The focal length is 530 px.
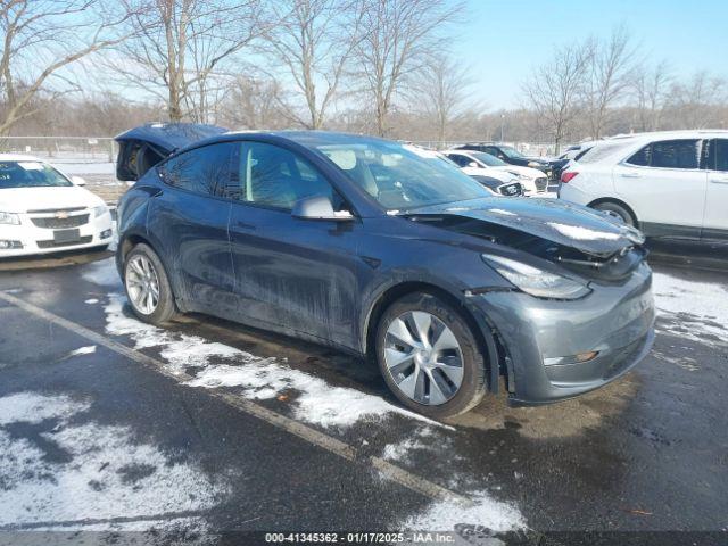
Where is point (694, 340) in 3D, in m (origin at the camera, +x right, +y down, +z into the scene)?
(2.67, 0.55, 4.30)

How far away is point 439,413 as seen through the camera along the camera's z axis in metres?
3.02

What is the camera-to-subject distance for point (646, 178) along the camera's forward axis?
7379 millimetres

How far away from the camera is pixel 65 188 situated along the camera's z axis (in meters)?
7.96

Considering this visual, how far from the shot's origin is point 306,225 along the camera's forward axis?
3506 millimetres

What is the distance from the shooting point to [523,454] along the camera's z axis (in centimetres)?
274

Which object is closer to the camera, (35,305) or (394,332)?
(394,332)

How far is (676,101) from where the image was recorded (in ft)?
125

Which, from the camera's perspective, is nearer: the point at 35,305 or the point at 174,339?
the point at 174,339

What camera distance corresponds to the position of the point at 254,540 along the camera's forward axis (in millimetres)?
2154

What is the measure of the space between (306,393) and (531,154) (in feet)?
122

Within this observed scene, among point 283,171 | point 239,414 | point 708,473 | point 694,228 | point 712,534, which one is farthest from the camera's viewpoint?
point 694,228

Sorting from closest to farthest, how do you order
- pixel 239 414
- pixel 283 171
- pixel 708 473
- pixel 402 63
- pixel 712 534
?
pixel 712 534 → pixel 708 473 → pixel 239 414 → pixel 283 171 → pixel 402 63

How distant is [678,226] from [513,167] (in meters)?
8.01

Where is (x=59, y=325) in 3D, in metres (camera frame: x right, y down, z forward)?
(-2.73, 0.47, 4.78)

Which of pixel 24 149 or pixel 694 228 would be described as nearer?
pixel 694 228

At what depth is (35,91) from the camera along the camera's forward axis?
11703 millimetres

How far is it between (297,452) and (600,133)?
99.7ft

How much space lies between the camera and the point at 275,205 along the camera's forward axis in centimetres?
373

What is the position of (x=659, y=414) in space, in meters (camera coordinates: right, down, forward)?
(1.74, 0.83, 3.14)

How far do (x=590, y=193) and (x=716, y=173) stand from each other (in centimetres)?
154

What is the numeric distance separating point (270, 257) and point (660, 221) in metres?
6.01

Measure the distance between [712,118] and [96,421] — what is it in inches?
1914
